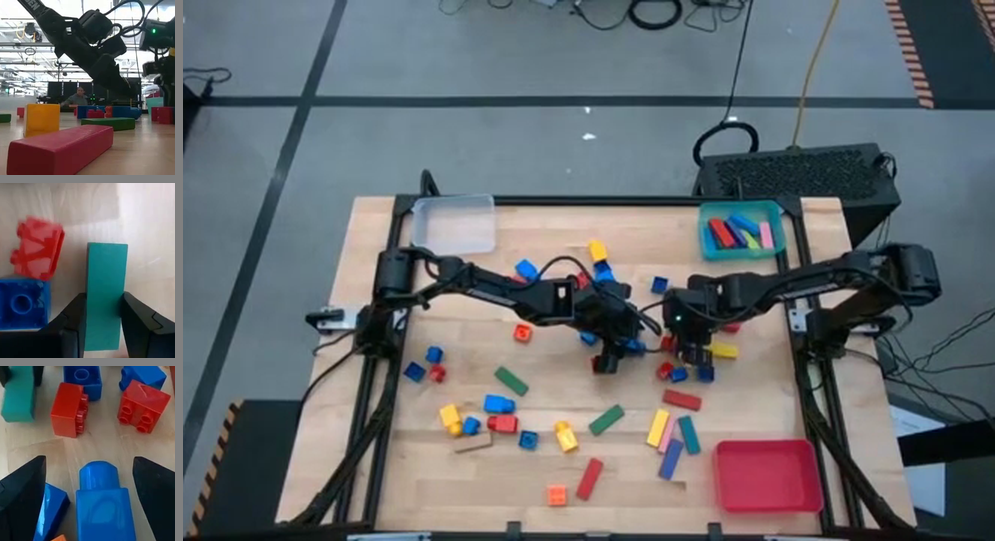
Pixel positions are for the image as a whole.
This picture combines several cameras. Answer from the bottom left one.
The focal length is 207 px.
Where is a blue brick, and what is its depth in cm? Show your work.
Location: (99, 503)
Edge pixels: (76, 502), (130, 502)
Size in pixels = 130 - 76 = 54 px
True size ≈ 3.1 cm
Distance = focal length * true size / size in pixels = 207 * 3.1 / 54 = 11.9 cm
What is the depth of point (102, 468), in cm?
13.3
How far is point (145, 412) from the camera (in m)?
0.152
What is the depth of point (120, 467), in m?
0.160
